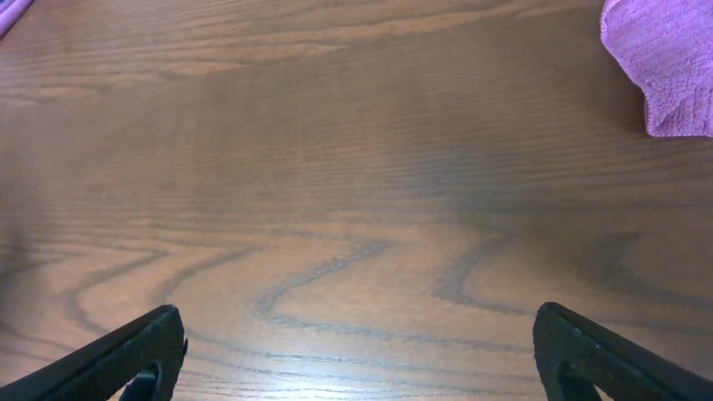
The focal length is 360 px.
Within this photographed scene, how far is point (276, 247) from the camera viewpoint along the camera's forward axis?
11.26 inches

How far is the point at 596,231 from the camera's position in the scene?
232 mm

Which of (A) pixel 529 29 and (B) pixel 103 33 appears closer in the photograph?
(A) pixel 529 29

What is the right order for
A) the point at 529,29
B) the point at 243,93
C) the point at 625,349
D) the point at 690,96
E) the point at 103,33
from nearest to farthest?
the point at 625,349 → the point at 690,96 → the point at 529,29 → the point at 243,93 → the point at 103,33

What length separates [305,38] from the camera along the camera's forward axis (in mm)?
338

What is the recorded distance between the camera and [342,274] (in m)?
0.27

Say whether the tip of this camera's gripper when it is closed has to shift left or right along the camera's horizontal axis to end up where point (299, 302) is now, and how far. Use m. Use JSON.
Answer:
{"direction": "left", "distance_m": 0.040}

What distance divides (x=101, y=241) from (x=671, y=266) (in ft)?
1.45

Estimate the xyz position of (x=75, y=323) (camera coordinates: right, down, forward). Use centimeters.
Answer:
(-24.4, 10.9, 31.3)

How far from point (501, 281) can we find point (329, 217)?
5.16 inches

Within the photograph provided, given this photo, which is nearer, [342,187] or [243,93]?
[342,187]

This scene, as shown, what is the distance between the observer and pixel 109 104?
38.1 centimetres

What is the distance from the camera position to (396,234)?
265mm

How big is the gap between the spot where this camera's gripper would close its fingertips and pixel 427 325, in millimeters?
164

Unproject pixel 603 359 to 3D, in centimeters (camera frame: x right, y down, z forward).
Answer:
(4.7, 3.0, 6.7)

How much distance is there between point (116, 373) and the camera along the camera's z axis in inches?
2.83

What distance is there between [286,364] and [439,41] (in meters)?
0.28

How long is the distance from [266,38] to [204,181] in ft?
0.50

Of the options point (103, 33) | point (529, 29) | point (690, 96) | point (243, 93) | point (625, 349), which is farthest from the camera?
point (103, 33)

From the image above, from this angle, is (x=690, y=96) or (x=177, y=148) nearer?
(x=690, y=96)

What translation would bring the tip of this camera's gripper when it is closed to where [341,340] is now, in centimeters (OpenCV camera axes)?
(-0.8, 6.5, 15.9)

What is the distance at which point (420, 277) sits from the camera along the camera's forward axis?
25.2 centimetres

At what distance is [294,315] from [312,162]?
0.12 meters

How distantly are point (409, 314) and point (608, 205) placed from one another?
15.0cm

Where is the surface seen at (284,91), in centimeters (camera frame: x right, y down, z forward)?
(-6.2, -9.7, 32.7)

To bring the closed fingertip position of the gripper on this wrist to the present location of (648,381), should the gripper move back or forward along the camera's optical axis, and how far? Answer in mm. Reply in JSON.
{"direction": "back", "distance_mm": 36}

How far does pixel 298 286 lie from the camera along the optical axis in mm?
273
